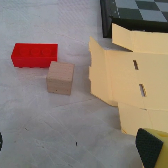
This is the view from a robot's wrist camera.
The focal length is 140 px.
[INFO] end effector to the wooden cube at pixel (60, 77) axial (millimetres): 79
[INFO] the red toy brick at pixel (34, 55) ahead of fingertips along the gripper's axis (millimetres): 120
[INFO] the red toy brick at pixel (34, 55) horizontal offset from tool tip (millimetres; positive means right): -46
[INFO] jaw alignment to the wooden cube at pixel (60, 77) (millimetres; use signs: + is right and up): (-9, +9)
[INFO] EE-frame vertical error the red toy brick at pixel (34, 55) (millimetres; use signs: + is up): +26
